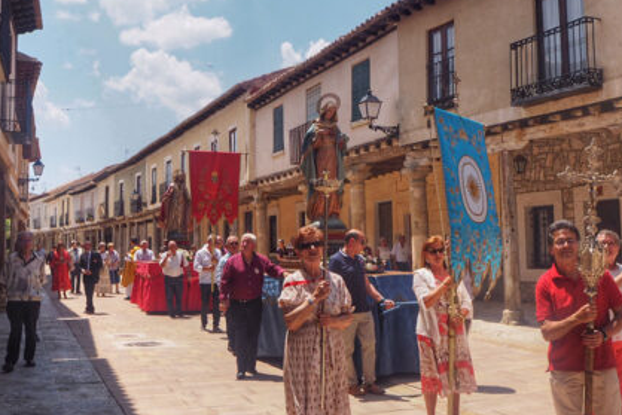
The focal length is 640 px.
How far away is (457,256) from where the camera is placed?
485 cm

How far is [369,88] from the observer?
16035mm

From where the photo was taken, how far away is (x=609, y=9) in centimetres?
965

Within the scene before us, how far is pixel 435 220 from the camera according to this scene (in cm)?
1639

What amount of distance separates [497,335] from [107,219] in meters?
41.9

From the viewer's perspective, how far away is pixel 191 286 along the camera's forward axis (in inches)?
592

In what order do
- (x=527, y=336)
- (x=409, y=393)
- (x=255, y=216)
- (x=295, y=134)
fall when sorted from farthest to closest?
(x=255, y=216) > (x=295, y=134) > (x=527, y=336) > (x=409, y=393)

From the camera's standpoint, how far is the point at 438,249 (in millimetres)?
5226

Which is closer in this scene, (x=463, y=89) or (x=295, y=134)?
(x=463, y=89)

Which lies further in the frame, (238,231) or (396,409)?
(238,231)

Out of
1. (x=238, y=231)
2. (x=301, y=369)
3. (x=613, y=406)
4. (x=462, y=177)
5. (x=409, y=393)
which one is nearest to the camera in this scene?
(x=613, y=406)

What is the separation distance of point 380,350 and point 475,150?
9.28ft

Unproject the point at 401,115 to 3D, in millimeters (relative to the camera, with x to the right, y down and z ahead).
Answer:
(2077, -2128, 14562)

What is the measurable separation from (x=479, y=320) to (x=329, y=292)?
861 centimetres

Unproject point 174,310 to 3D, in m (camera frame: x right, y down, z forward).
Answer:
(-2.91, 2.20, 14.08)

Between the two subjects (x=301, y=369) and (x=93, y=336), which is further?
(x=93, y=336)

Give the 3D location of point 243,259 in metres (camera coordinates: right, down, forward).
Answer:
(-0.81, 0.63, 7.82)

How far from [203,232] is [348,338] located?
2661 cm

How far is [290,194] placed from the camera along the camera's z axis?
2408 centimetres

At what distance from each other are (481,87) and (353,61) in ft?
17.5

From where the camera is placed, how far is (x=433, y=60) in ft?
45.3

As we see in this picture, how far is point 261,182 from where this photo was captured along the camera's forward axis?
23.0 metres

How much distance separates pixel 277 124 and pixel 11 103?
27.9ft
